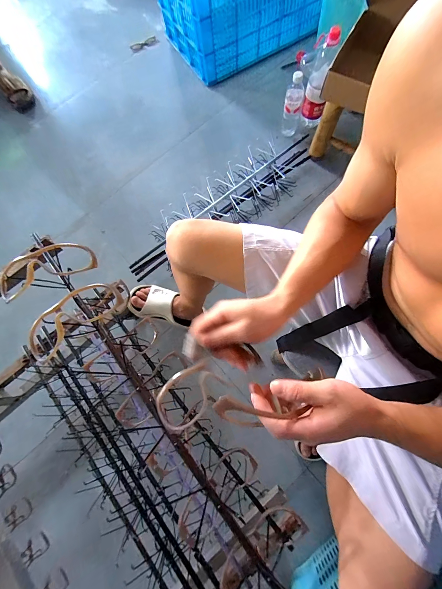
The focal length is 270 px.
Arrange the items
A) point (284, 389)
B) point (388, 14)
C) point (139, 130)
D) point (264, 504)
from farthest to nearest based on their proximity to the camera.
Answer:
point (139, 130) → point (388, 14) → point (264, 504) → point (284, 389)

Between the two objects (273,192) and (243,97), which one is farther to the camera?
(243,97)

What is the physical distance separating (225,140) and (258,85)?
0.294 meters

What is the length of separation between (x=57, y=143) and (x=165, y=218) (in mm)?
556

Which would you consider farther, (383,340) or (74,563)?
(74,563)

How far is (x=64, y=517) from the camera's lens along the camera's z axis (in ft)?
2.125

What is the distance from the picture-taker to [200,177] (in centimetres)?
102.6

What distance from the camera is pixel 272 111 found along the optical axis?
3.785ft

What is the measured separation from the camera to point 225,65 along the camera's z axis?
3.502 ft

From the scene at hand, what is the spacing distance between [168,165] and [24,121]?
0.602 m

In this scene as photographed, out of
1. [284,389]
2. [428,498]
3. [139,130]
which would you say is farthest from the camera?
[139,130]

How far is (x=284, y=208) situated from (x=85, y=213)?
2.299 ft

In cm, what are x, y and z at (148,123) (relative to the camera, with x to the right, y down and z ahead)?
(-28.5, -67.4, 104.7)

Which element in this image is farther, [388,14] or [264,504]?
[388,14]

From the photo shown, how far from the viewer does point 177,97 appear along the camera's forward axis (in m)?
1.084

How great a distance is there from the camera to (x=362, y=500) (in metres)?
0.397

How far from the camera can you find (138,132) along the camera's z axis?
3.395 ft

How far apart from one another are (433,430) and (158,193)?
988 millimetres

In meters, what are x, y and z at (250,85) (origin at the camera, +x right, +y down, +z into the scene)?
(0.124, -0.879, 1.118)

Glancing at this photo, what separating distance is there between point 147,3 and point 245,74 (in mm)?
932

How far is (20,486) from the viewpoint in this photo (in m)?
0.672

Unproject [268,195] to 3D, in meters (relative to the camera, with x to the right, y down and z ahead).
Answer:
(0.161, -0.336, 0.902)

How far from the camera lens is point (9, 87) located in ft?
3.263
